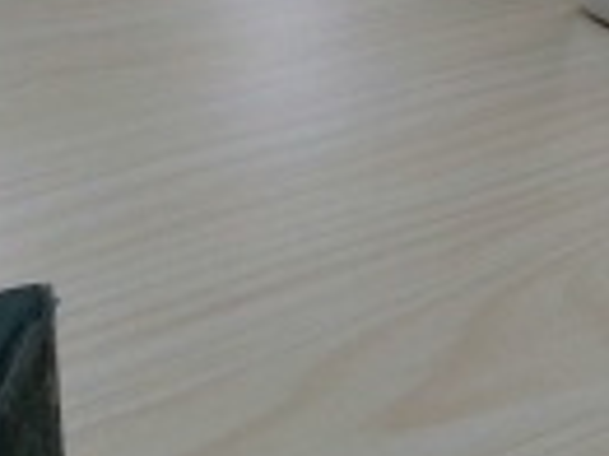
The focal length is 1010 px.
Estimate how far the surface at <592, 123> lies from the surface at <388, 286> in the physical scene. ~11.0 centimeters
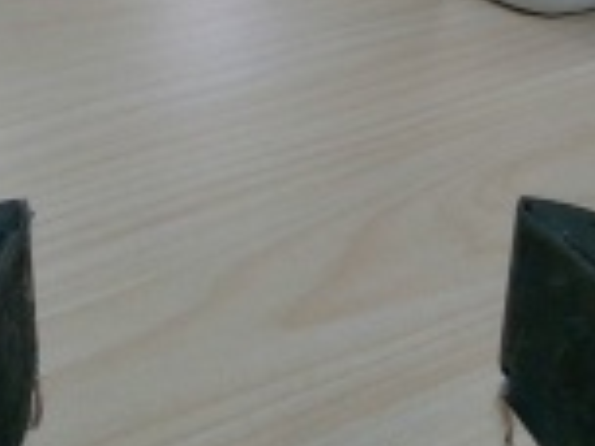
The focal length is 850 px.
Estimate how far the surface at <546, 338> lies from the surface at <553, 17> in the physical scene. ~29.4 centimeters
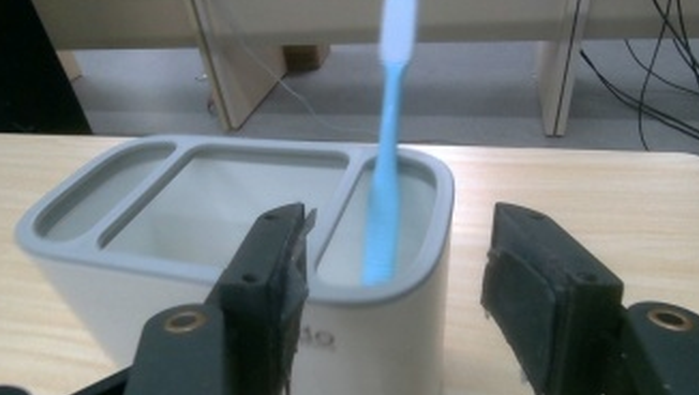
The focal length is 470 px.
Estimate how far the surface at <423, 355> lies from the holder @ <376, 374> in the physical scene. ~1.7 centimeters
